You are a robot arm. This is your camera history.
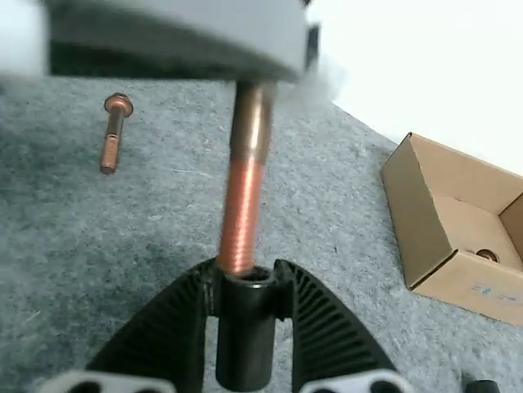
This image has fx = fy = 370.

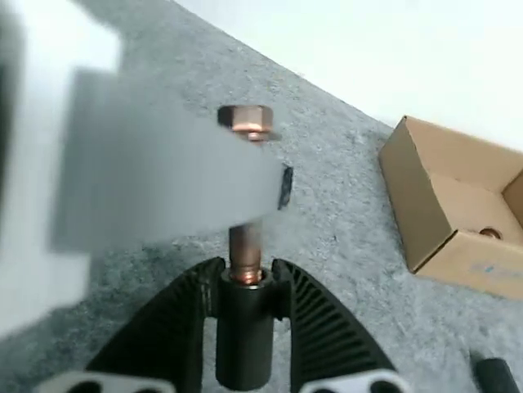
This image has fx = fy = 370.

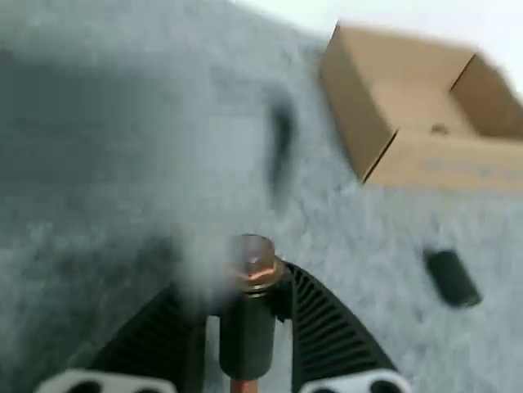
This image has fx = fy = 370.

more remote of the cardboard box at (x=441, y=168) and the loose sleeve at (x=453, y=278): cardboard box
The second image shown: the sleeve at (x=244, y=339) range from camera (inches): 4.4
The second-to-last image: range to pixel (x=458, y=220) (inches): 13.6
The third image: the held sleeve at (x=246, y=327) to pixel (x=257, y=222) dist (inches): 4.6
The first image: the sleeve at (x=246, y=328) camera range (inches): 4.4
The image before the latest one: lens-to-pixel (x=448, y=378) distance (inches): 8.6
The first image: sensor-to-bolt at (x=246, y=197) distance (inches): 4.4
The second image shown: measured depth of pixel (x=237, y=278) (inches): 4.4
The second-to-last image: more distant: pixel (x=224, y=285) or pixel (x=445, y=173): pixel (x=445, y=173)
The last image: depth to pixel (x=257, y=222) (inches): 8.8
